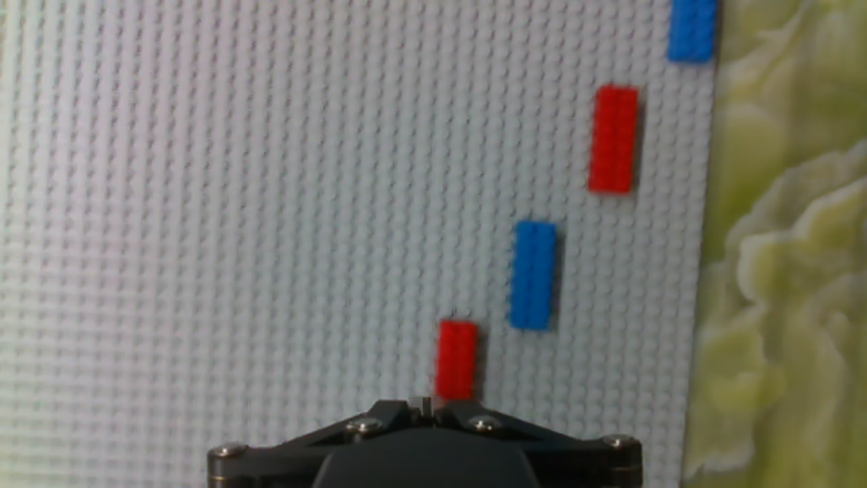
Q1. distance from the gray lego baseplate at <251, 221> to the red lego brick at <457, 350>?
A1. 4.2 inches

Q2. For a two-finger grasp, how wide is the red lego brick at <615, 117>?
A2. 0.7 inches

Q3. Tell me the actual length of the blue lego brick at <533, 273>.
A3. 1.8 inches

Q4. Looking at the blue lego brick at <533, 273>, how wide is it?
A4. 0.7 inches

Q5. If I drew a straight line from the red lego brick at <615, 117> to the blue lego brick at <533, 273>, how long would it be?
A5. 3.1 inches

